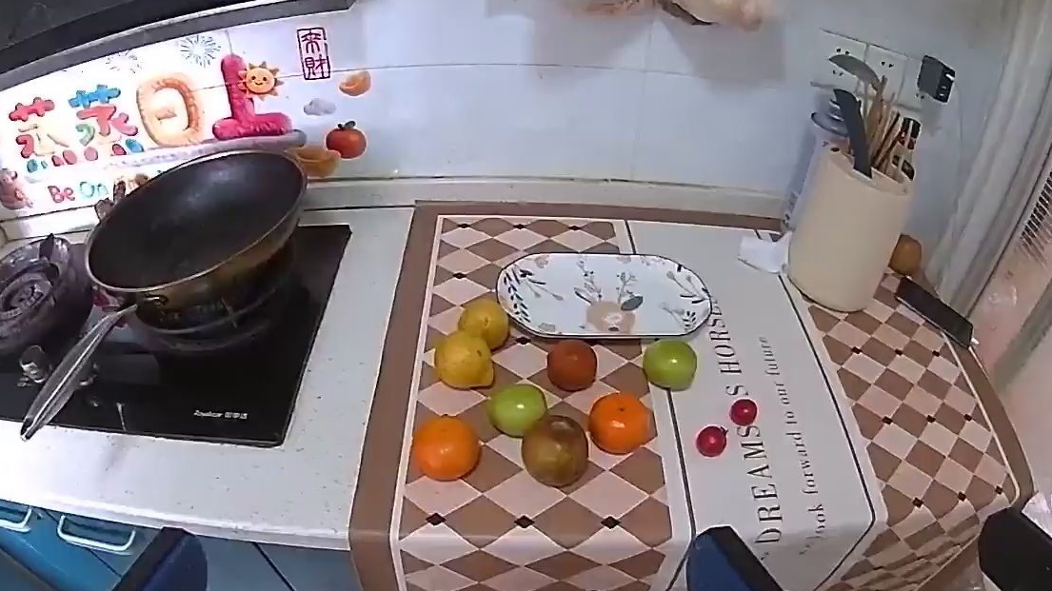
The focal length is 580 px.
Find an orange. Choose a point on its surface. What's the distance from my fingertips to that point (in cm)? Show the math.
Where the fingertips would meet: pixel (443, 510), depth ≈ 13.1 cm
Orange: pixel (448, 450), depth ≈ 55.6 cm
Ahead = object depth − fingertip depth = 55.6 − 13.1 = 42.5 cm
Right of the fingertips ≈ 0.4 cm
Down from the fingertips ≈ 5.4 cm
Straight-line distance = √(ahead² + right² + down²) = √(42.5² + 0.4² + 5.4²) = 42.8 cm
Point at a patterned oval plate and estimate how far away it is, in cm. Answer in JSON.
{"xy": [554, 295], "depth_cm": 74.3}
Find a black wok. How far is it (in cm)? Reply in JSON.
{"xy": [210, 222], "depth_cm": 78.0}
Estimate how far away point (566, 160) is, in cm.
85.2
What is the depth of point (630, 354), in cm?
67.6
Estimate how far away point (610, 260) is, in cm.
76.3
